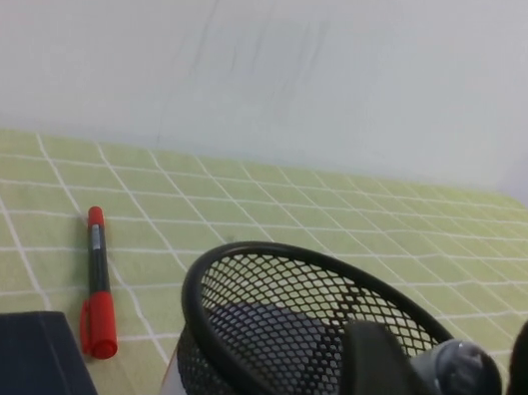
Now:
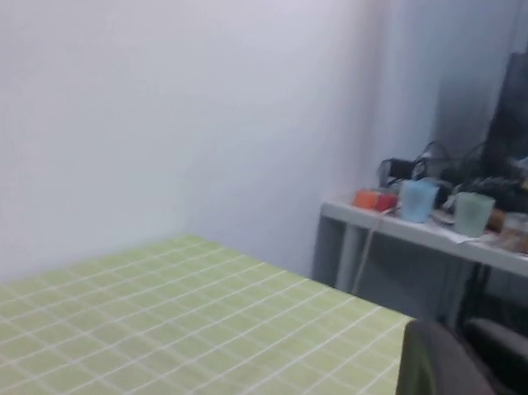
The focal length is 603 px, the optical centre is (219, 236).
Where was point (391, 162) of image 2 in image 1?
out of view
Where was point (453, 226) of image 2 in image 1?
out of view
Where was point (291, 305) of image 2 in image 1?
out of view
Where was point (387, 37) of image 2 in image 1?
out of view
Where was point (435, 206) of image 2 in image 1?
out of view
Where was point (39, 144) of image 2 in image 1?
[419, 11]
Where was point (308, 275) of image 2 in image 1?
out of view
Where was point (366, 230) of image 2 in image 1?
out of view
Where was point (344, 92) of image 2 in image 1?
out of view
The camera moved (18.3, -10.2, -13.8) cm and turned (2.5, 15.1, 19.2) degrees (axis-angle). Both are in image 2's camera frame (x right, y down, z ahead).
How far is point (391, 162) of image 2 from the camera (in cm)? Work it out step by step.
Same point in image 1: out of view, so can't triangulate
Depth by eye ~ 160.4 cm
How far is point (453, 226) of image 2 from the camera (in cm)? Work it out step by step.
Same point in image 1: out of view, so can't triangulate
Depth by eye ~ 131.1 cm
